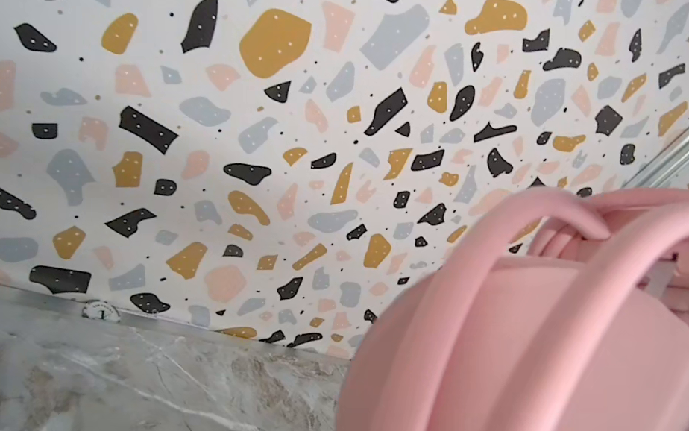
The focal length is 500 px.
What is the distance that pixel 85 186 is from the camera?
0.482 metres

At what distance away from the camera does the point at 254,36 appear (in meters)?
0.448

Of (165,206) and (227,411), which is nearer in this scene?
(165,206)

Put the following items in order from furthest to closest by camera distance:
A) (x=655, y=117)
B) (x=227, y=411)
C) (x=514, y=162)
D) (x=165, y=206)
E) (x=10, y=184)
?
(x=655, y=117)
(x=514, y=162)
(x=227, y=411)
(x=165, y=206)
(x=10, y=184)

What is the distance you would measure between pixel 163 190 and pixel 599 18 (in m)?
0.516

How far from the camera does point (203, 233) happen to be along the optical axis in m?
0.570

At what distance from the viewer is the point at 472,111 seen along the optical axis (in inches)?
23.58

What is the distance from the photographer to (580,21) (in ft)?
1.872

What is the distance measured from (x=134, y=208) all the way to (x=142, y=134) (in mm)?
83

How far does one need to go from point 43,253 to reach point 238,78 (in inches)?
10.19

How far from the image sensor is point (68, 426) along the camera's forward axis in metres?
0.438

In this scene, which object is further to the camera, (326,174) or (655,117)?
(655,117)

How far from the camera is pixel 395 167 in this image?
61.1cm

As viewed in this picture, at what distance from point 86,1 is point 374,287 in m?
0.504

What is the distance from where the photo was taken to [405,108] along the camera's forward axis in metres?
0.558

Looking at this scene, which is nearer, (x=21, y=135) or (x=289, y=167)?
(x=21, y=135)

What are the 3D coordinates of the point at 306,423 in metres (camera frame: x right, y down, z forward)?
(-0.049, 0.254, 0.643)

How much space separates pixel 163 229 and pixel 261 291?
0.554ft

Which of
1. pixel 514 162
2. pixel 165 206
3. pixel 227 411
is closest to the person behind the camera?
pixel 165 206

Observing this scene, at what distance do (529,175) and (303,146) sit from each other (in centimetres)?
35.4

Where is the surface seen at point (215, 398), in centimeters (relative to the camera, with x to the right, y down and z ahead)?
(-14.7, 19.7, 56.9)

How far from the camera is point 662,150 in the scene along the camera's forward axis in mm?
787

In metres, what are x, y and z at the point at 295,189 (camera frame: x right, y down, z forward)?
(-0.055, -0.025, 0.578)
